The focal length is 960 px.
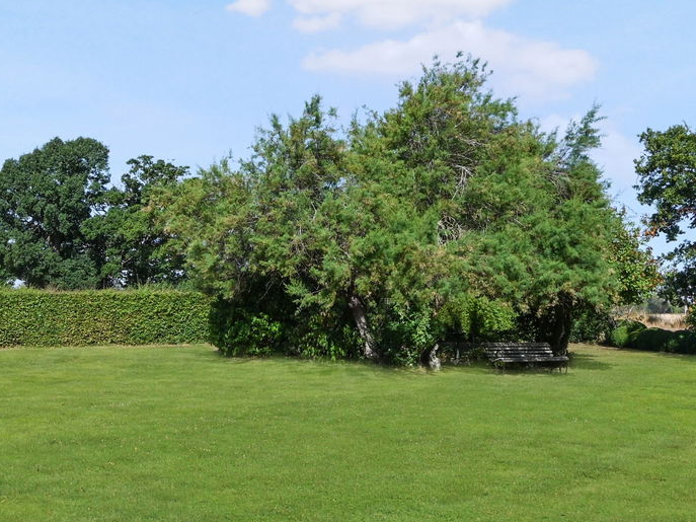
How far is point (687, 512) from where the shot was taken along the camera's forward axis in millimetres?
10415

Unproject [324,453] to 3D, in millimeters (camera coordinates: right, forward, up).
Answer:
(-335, 13401, -2671)

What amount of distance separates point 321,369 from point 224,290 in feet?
11.9

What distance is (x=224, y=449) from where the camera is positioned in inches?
533

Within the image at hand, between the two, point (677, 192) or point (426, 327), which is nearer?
point (426, 327)

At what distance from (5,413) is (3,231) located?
1796 inches

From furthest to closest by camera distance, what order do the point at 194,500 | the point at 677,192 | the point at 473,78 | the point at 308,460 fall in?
the point at 677,192 → the point at 473,78 → the point at 308,460 → the point at 194,500

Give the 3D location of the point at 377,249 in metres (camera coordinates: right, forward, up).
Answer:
(0.67, 22.78, 0.26)

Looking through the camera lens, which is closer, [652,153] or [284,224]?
[284,224]

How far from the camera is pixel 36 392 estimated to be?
19347 millimetres

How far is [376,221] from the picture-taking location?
931 inches

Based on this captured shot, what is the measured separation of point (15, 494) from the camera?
10839mm

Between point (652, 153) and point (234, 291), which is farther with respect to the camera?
point (652, 153)

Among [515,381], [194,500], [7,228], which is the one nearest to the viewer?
[194,500]

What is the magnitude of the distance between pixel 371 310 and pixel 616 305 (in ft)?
49.5

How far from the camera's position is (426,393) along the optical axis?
20.3 m

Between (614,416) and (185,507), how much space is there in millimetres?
9704

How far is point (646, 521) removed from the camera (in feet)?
32.8

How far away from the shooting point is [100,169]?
61.7m

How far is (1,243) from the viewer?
59.0m

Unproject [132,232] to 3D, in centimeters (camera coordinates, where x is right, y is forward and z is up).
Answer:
(-1052, 4639, 137)

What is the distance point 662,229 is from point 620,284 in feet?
58.0

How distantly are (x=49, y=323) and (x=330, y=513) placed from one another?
1054 inches
